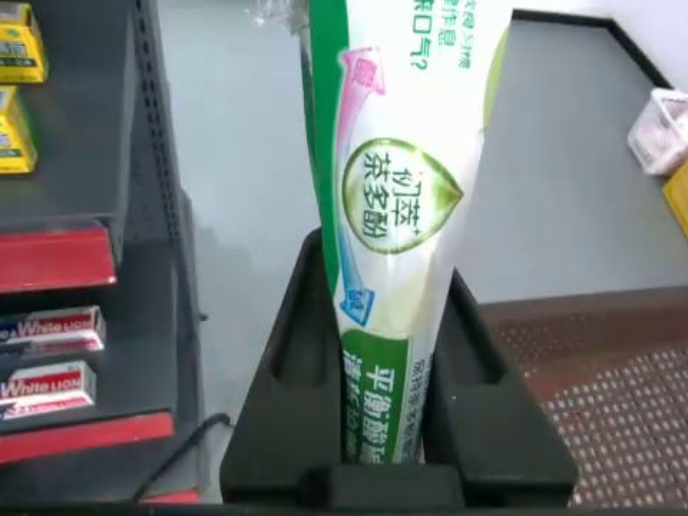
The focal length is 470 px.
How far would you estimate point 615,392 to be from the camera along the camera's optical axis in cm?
46.0

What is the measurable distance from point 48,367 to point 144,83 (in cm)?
38.6

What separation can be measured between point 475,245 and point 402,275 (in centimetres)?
161.4

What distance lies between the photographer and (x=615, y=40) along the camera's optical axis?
2.318 m

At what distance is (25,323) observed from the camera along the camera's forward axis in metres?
0.629

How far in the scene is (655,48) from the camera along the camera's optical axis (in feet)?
7.821

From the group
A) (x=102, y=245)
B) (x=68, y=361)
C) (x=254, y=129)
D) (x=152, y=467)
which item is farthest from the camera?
(x=254, y=129)

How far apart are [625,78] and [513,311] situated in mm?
2318

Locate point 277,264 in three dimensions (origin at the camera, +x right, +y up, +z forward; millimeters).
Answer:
(-208, -22, 1449)

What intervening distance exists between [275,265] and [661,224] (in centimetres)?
148.9

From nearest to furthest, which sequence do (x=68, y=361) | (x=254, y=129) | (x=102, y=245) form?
(x=102, y=245), (x=68, y=361), (x=254, y=129)

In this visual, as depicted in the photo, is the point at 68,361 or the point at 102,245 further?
the point at 68,361

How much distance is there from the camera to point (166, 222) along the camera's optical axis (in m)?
0.785

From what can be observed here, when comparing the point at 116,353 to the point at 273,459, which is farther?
the point at 116,353

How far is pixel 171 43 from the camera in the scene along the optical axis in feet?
6.096

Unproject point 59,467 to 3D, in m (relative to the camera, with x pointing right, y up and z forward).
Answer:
(-0.566, -0.418, 0.918)

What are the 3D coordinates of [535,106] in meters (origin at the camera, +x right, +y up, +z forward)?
(0.820, 0.649, 2.018)

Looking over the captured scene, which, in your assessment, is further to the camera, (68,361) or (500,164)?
(500,164)

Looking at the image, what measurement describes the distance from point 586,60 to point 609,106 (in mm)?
290

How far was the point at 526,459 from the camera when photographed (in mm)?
70

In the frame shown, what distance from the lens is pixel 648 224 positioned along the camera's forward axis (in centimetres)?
180.3

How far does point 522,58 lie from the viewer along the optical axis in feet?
7.100

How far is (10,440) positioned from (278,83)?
1.541 metres
